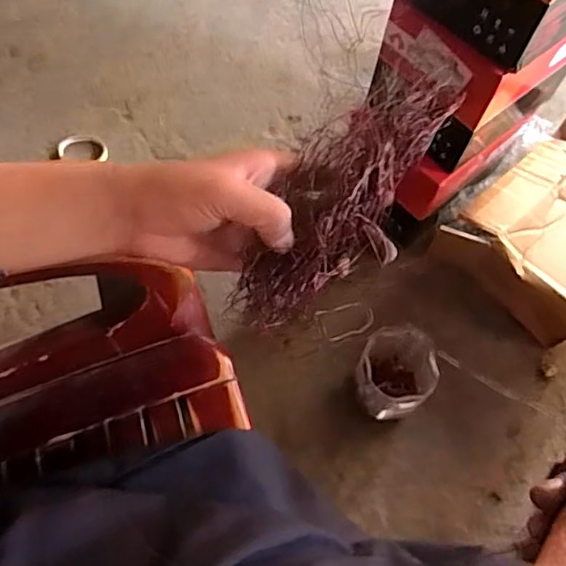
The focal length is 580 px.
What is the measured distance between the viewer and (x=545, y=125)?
3.254 ft

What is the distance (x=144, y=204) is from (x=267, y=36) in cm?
105.9

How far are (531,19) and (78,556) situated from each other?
2.194 ft

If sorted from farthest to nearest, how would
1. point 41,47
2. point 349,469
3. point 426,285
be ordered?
point 41,47, point 426,285, point 349,469

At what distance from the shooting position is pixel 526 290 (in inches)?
34.32

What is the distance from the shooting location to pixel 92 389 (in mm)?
625

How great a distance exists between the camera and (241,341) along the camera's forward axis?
0.920 m

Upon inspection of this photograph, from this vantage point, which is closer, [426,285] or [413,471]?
[413,471]

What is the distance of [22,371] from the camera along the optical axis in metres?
0.569

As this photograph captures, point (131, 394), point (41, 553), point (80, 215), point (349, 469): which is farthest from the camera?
point (349, 469)

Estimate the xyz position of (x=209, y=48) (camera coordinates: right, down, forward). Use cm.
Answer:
(-15.9, -50.5, 119.7)

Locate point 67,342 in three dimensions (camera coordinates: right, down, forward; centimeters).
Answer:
(-21.3, 5.7, 57.0)

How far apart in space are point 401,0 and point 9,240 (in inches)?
23.72

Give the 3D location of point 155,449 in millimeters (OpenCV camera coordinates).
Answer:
(-126, 160, 580)

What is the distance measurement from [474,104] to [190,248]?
51.8 cm

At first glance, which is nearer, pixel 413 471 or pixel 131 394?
pixel 131 394

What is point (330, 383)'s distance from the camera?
93.2 cm

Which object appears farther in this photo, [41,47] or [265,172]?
[41,47]

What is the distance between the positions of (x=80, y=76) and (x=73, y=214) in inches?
40.24

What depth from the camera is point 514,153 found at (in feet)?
3.238

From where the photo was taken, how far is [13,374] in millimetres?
565

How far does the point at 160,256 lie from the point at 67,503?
0.295 m

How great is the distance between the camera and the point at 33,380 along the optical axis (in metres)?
0.603
